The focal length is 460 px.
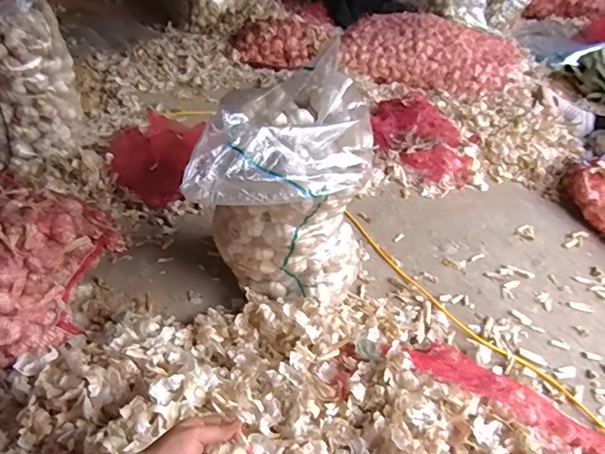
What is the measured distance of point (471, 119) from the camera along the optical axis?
1.727 metres

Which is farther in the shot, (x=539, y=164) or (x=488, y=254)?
(x=539, y=164)

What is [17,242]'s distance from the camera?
0.798 meters

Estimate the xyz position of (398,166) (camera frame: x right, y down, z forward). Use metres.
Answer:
(0.302, -0.189, 1.515)

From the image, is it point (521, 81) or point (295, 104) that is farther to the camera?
point (521, 81)

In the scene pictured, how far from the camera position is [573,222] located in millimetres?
1449

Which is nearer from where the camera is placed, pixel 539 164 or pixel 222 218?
pixel 222 218

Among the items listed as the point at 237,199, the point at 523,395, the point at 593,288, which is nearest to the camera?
the point at 237,199

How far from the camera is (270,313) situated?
0.951 meters

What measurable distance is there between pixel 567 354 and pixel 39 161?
4.593 ft

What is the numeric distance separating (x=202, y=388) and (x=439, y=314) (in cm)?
59.1

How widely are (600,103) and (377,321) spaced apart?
158.0 cm

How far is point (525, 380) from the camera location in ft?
3.161

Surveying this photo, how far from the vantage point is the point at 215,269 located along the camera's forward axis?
3.642ft

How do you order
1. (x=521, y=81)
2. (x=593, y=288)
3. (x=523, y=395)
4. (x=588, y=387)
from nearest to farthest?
(x=523, y=395), (x=588, y=387), (x=593, y=288), (x=521, y=81)

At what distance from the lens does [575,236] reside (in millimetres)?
1374

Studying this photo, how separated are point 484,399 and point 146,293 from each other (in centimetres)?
73.2

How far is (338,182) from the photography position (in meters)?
0.751

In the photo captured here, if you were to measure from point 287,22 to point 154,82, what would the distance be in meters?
0.624

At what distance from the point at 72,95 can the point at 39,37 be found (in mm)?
173

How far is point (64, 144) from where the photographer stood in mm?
1298

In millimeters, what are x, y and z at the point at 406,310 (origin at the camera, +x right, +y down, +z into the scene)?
(240, 197, 1084)

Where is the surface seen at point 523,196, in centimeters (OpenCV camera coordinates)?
(69.8, -9.1, 152.2)
